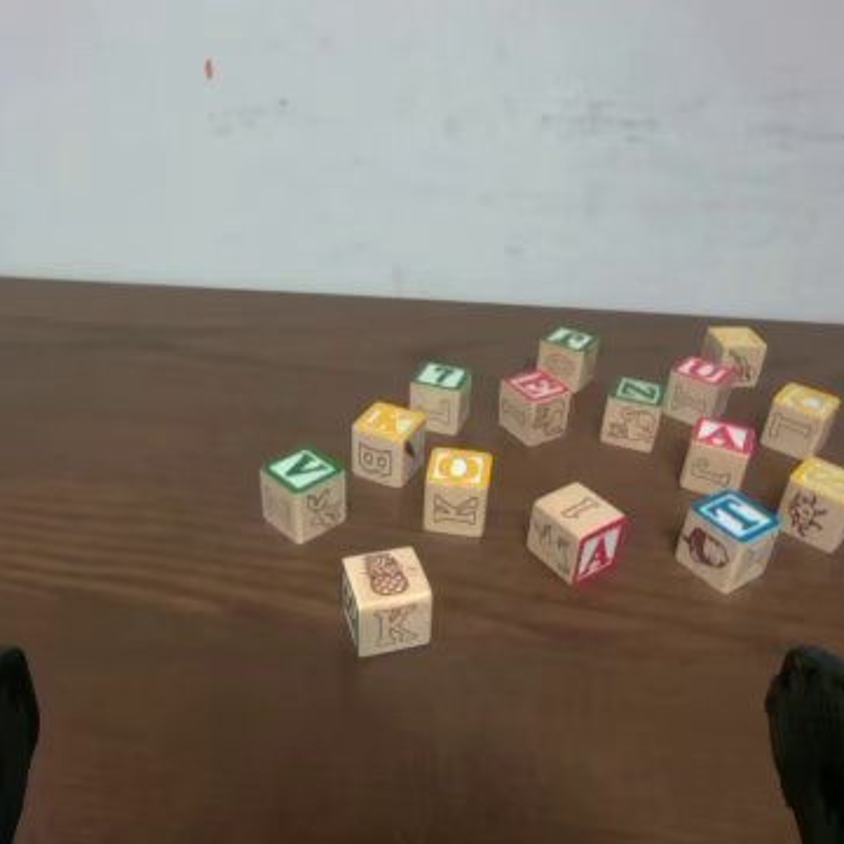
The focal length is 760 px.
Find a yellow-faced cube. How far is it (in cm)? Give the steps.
Location: (455, 491)
Endpoints: (452, 534), (461, 450)
Size in the image = √((461 - 452)² + (534 - 450)²) = 84 px
Physical size ≈ 4.1 cm
Distance from the camera = focal length × physical size / size in the image = 760 × 4.1 / 84 = 37.1 cm
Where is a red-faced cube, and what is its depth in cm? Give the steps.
Location: (723, 444)
Endpoints: (687, 451), (746, 465)
Size in the image = √((746 - 687)² + (465 - 451)²) = 61 px
Physical size ≈ 2.9 cm
Distance from the camera = focal length × physical size / size in the image = 760 × 2.9 / 61 = 36.1 cm
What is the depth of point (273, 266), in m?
0.62
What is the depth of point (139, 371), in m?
0.51
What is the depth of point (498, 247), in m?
0.60
